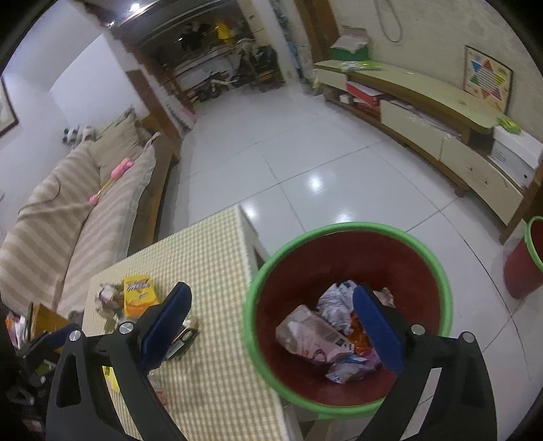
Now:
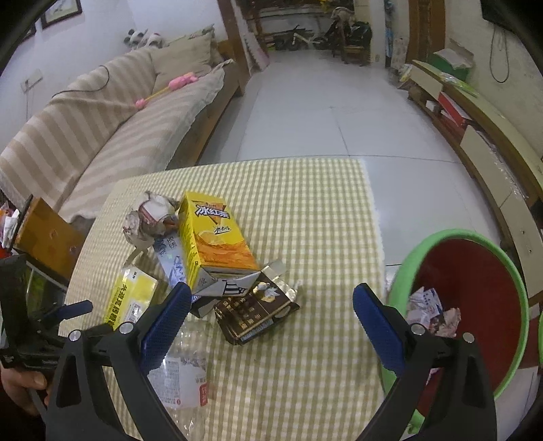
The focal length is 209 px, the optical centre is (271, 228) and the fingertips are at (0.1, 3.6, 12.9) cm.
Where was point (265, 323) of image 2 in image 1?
[178, 345]
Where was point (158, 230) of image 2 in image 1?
[115, 305]
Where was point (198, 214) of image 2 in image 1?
[129, 290]
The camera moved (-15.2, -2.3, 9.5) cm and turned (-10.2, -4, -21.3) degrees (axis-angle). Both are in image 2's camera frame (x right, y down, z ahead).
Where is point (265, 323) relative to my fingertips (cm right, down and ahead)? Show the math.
Match in image 1: (178, 345)
Lens distortion: too large to triangulate
Depth by eye ≈ 17.3 cm
Right of the camera ≈ -0.6 cm
Down from the camera ≈ 8.4 cm
From the fingertips = (right, down, depth) - fingertips = (-0.6, 8.4, 17.3) - (0.1, 3.6, 12.9) = (-0.7, 4.8, 4.4) cm
Between the fingers? no
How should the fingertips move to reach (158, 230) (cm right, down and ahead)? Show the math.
Match in image 1: (115, 305)
Lens distortion: too large to triangulate
Depth by eye ≈ 19.5 cm
Right of the camera ≈ -11.8 cm
Down from the camera ≈ 0.2 cm
From the fingertips = (right, down, depth) - fingertips = (-11.8, 0.2, 19.5) - (0.1, 3.6, 12.9) = (-11.9, -3.4, 6.6) cm
Between the fingers? no
